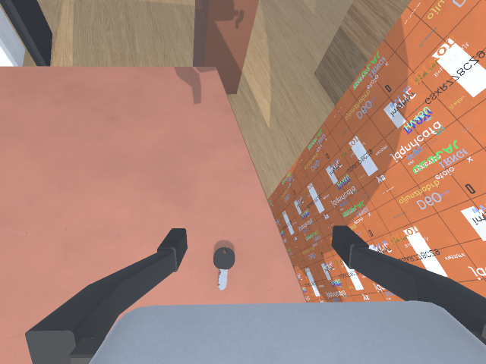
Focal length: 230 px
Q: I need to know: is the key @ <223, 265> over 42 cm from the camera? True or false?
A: false
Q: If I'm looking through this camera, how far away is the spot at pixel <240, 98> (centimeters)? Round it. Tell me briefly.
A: The depth of the spot at pixel <240, 98> is 142 cm.
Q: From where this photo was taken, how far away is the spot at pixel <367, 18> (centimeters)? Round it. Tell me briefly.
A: The distance from the camera to the spot at pixel <367, 18> is 127 cm.
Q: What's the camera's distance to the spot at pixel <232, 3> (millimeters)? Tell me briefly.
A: The camera is separated from the spot at pixel <232, 3> by 986 mm.
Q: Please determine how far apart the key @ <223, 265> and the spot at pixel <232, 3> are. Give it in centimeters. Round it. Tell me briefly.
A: The straight-line distance between the key @ <223, 265> and the spot at pixel <232, 3> is 113 cm.
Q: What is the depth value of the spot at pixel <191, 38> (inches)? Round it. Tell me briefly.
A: Looking through the camera, the spot at pixel <191, 38> is about 64 in away.
